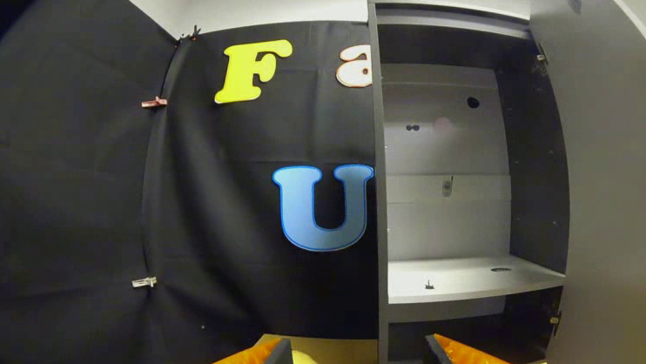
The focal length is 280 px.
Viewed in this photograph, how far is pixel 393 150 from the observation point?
69.2 cm

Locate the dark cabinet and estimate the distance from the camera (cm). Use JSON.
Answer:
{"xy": [463, 180], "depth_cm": 63.9}

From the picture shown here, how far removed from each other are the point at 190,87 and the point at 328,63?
540mm

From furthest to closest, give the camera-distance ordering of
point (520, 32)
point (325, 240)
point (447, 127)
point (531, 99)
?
point (325, 240) → point (447, 127) → point (531, 99) → point (520, 32)

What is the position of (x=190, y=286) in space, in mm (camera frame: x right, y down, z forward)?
(-486, 404, 847)

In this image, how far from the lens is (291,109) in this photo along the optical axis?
0.91m

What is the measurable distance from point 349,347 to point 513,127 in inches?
34.18

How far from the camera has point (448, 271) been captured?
509 mm

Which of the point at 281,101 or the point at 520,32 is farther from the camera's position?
the point at 281,101

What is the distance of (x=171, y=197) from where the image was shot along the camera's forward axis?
2.905ft

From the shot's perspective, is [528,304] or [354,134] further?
[354,134]

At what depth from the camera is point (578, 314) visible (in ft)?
0.85

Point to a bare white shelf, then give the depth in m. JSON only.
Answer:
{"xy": [467, 278], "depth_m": 0.440}

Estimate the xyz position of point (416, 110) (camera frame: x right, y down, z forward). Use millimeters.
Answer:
(243, -223, 692)

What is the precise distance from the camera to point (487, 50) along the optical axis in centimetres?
51.9

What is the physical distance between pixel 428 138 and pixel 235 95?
2.243ft

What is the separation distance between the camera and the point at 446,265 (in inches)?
22.01

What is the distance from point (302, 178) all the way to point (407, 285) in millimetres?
521

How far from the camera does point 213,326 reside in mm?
837
